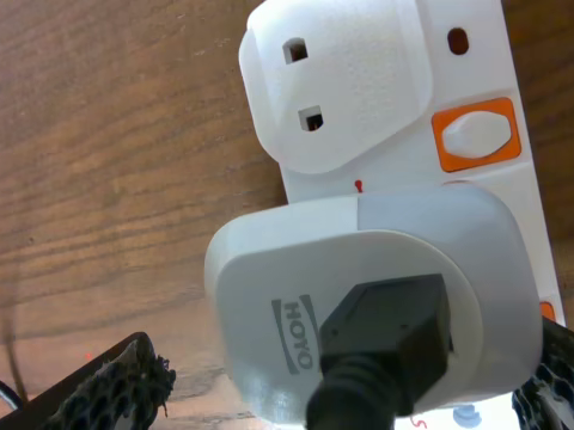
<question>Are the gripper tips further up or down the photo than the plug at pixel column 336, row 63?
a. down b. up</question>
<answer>a.</answer>
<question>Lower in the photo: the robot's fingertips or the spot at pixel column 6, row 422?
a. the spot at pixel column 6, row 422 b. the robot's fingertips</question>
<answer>a.</answer>
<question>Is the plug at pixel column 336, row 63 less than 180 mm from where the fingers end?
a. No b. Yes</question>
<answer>b.</answer>
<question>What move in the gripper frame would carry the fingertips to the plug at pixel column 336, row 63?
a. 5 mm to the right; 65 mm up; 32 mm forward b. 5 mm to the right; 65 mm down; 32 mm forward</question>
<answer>a.</answer>
